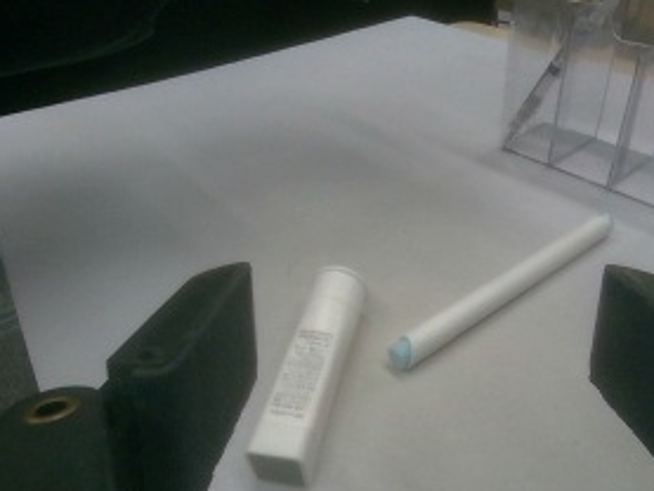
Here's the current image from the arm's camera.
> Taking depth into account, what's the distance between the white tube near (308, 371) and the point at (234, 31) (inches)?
~49.6 in
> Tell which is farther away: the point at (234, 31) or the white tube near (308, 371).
the point at (234, 31)
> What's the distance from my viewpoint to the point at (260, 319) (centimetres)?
~24.1 cm
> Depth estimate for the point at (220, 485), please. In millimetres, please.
~177 mm
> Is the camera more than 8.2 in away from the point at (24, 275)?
yes
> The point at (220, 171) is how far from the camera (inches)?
~14.2 in
